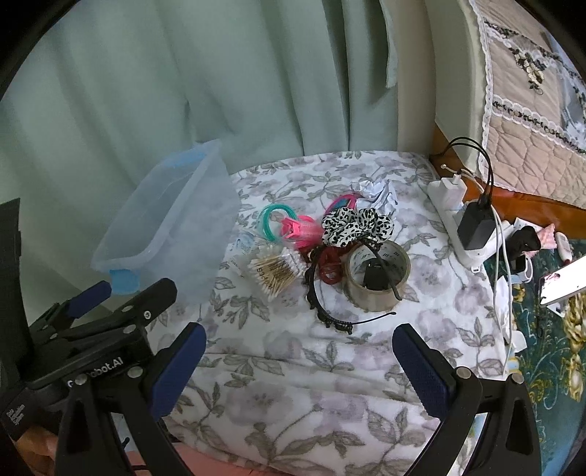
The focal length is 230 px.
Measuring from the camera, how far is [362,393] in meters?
0.206

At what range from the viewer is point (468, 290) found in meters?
0.255

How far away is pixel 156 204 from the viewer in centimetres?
43.1

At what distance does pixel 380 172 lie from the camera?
446mm

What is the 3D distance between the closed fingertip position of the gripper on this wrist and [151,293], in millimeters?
91

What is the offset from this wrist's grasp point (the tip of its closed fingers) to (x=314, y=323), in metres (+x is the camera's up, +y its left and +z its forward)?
(-0.052, -0.023, 0.165)

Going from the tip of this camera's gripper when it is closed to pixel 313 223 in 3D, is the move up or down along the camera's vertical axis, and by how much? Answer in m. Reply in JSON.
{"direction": "up", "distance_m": 0.088}

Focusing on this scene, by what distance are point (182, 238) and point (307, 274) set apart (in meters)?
0.187

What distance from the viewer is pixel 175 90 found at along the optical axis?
1.212 feet

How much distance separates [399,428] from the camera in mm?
152

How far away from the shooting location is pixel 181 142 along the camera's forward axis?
1.564 feet

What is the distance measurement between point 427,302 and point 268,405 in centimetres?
23.8

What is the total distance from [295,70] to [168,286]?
433 mm

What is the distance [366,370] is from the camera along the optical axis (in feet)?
0.768

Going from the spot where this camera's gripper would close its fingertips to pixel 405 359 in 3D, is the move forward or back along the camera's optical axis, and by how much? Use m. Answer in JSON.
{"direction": "back", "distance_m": 0.042}

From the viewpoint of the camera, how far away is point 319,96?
0.370m

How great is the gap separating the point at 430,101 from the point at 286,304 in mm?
502

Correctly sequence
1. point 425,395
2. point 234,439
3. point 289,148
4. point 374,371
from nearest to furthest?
point 425,395 < point 234,439 < point 374,371 < point 289,148

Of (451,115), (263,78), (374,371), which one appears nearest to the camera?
(374,371)

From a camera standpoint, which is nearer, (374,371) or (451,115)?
(374,371)

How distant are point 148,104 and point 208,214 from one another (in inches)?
13.41

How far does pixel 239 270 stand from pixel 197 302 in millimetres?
99

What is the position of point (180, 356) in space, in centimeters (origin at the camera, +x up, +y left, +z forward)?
(-3.9, 4.7, 7.6)

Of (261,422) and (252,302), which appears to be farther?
(252,302)

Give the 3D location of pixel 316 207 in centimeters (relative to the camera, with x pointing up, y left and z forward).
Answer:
(9.7, -3.8, 42.5)

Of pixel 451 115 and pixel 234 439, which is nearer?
pixel 234 439

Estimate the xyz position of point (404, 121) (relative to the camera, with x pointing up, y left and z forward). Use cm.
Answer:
(32.0, -25.4, 41.1)
